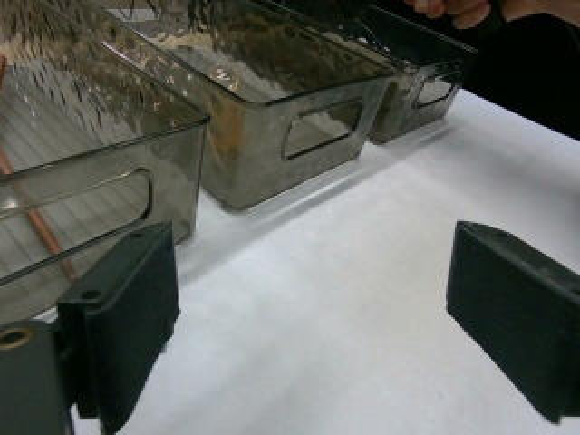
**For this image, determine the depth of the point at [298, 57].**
35.6 cm.

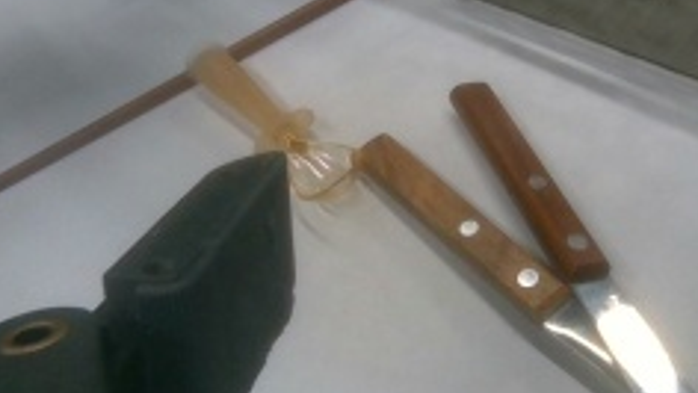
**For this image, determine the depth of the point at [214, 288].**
7.3 cm.

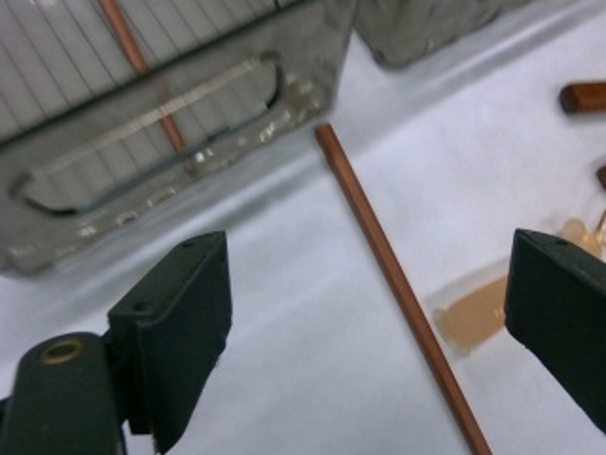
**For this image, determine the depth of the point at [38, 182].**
11.6 cm.

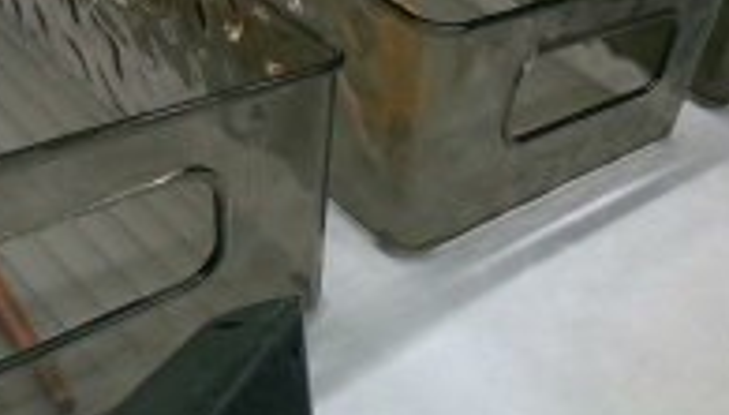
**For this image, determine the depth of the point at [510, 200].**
26.7 cm.

